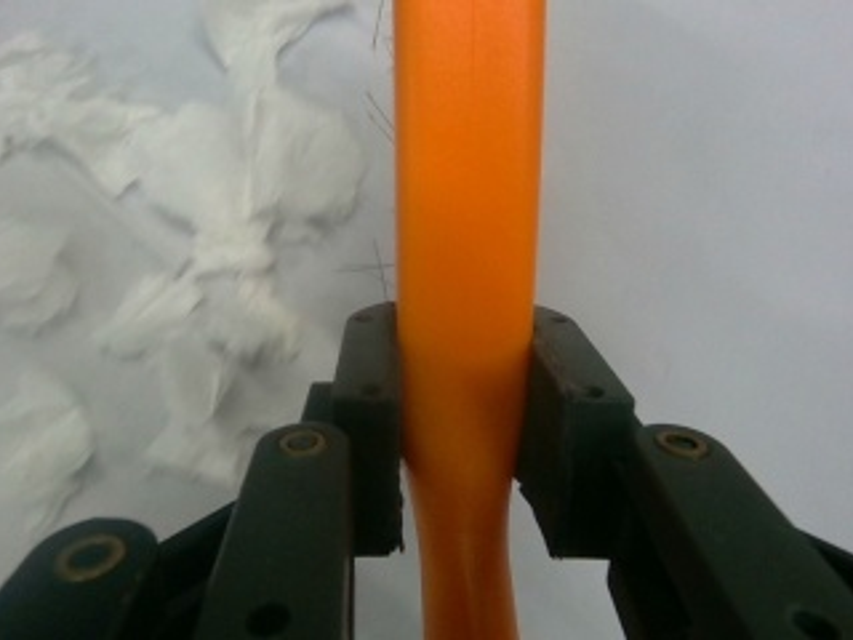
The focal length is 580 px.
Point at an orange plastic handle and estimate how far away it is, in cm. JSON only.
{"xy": [465, 41], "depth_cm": 7.7}
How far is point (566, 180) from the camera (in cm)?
20.5
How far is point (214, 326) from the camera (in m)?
0.201
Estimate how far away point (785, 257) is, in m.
0.194
